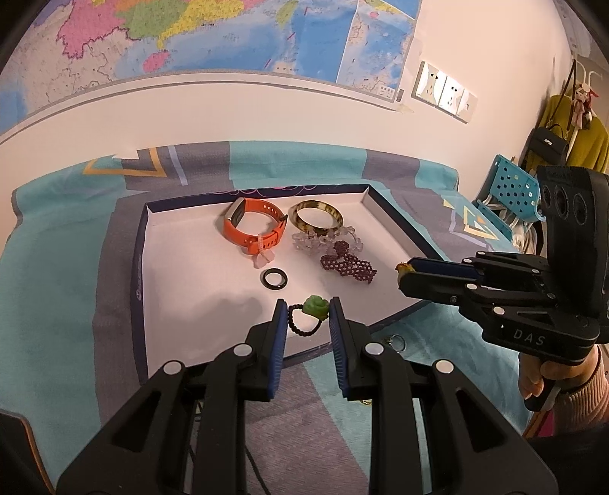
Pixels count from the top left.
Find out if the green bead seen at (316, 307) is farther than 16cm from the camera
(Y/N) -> N
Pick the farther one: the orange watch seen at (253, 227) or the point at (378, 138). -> the point at (378, 138)
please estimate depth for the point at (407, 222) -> 27.8cm
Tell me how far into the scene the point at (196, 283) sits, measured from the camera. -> 18.3cm
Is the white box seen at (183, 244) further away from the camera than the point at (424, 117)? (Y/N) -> N
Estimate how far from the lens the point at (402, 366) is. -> 6.7cm
